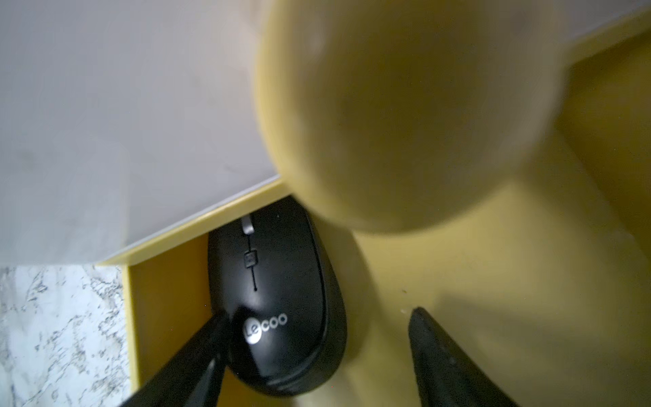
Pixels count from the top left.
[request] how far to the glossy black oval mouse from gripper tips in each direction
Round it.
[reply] 2 cm left / 1 cm up / 1 cm forward
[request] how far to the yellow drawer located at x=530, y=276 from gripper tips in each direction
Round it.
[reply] 9 cm right / 1 cm up / 1 cm forward
